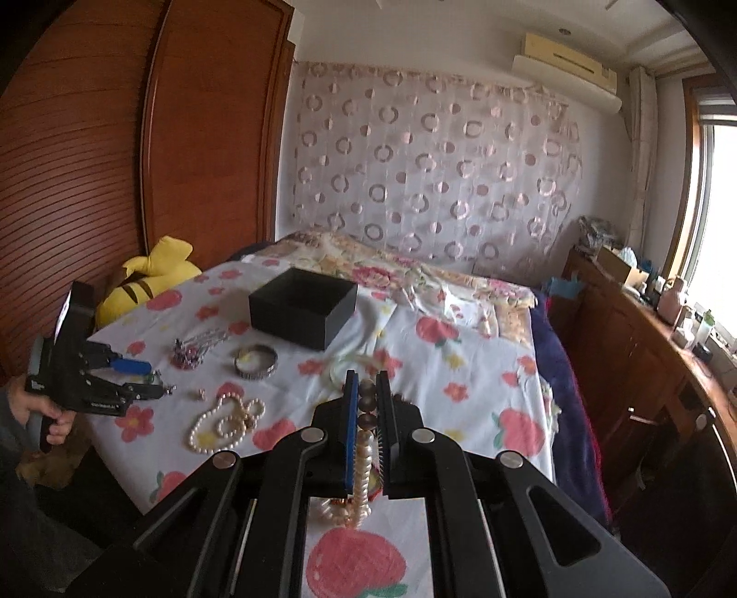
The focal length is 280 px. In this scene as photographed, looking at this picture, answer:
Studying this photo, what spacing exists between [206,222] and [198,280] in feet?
2.215

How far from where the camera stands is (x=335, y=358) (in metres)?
0.381

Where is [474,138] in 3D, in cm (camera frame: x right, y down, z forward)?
(77.6, -124.9, 167.1)

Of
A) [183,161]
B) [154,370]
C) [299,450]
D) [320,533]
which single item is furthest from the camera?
[183,161]

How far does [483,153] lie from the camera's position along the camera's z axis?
1.706 metres

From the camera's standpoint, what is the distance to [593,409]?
1.086 m

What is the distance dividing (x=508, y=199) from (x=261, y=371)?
2083 millimetres

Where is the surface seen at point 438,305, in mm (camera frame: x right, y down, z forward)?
(284, -20, 1099)

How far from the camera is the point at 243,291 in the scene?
507 mm

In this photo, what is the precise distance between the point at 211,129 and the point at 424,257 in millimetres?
1785

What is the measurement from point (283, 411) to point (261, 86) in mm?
1427

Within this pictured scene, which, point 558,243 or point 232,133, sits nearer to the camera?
point 232,133

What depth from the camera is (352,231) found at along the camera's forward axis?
2.285 meters

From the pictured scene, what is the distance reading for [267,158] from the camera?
126.0 cm

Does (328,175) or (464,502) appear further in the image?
(328,175)

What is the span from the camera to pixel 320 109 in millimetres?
1851

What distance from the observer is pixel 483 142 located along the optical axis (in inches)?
65.57
